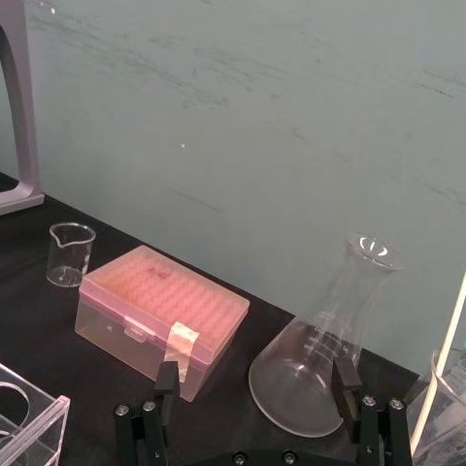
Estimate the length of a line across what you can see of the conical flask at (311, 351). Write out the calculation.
True span ≈ 15.4 cm
Opposite edges: (283, 429), (355, 235)
Span in pixels = √((355 - 283)² + (429 - 235)²) = 207 px
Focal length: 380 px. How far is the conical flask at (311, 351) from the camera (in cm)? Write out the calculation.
Distance = focal length · true span / span in pixels = 380 · 15.4 / 207 = 28.3 cm
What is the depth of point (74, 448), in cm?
22.8
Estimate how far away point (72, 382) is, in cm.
26.6
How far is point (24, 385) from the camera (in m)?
0.17
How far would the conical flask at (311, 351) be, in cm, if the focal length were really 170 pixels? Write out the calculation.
Distance = focal length · true span / span in pixels = 170 · 15.4 / 207 = 12.6 cm
